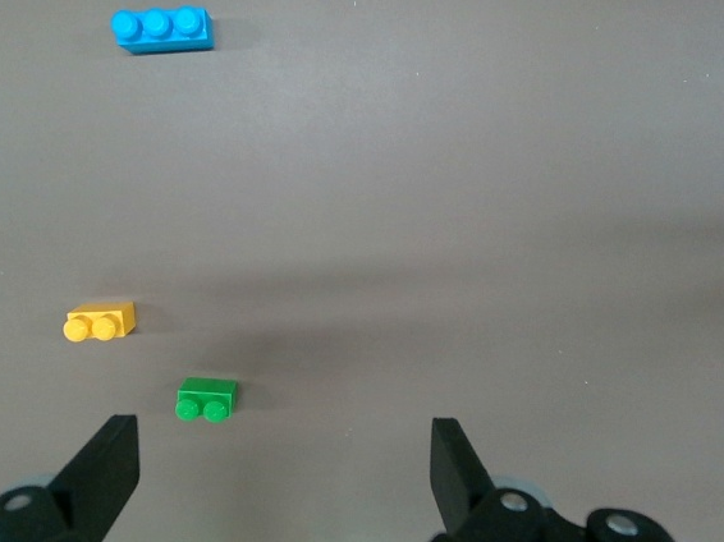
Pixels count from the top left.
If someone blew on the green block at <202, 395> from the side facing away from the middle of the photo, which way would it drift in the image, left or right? Right.
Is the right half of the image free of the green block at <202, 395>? Yes.
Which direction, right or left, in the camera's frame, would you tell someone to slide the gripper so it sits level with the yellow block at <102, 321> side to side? Left.
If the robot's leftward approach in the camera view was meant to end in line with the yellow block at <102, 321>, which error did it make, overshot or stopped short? Stopped short.
